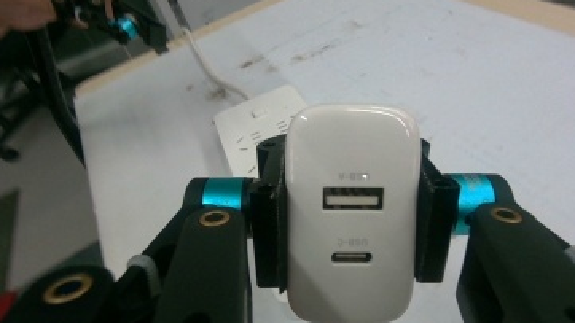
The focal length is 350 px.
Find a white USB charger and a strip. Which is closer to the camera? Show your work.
White USB charger: at (351, 212), depth ≈ 9.2 cm
Strip: at (249, 129), depth ≈ 31.7 cm
Depths: 9.2 < 31.7
Closer: white USB charger
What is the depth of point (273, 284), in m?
0.09
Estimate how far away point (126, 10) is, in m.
0.26
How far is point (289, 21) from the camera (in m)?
0.51
